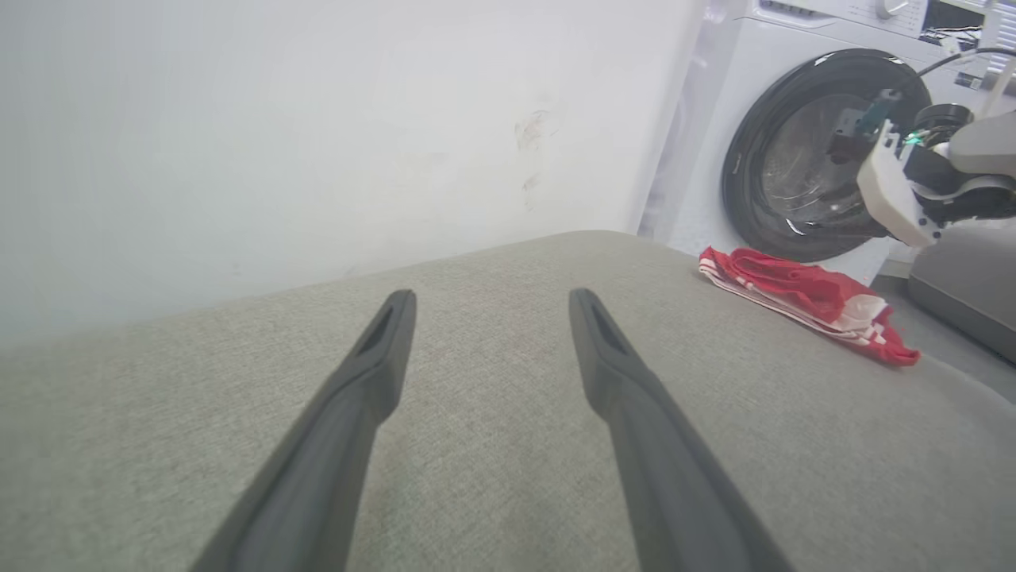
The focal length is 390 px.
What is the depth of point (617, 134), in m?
0.854
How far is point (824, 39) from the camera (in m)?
0.711
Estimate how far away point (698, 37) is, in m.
0.808
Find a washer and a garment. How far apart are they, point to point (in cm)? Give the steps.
Washer: at (698, 183), depth ~ 86.2 cm
Garment: at (801, 299), depth ~ 36.6 cm
Gap across the image ~ 26.5 cm
Depth gap = 86.2 - 36.6 = 49.6 cm
Straight-line distance = sqrt(gap across the image**2 + depth gap**2) = sqrt(26.5**2 + 49.6**2) = 56.2 cm
